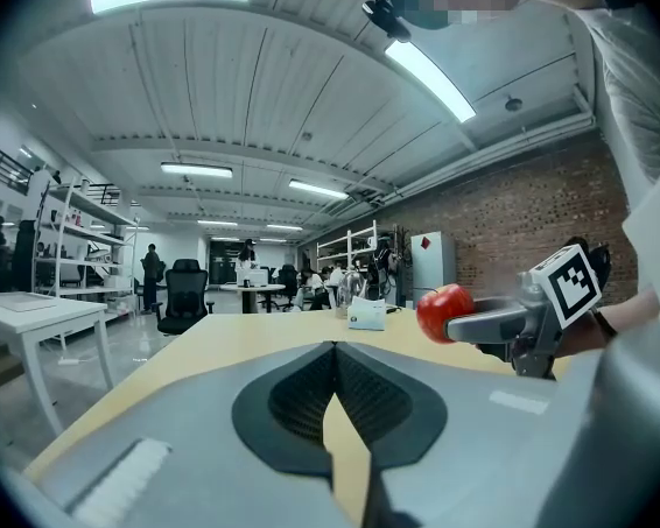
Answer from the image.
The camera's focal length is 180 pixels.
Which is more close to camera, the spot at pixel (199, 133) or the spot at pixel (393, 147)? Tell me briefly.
The spot at pixel (199, 133), it seems.
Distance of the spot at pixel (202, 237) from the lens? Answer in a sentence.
Its depth is about 448 cm.
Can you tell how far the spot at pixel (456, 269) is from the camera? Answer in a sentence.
It's 253 cm away.
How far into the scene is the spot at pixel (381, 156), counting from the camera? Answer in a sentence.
The camera is 264 cm from the spot at pixel (381, 156).
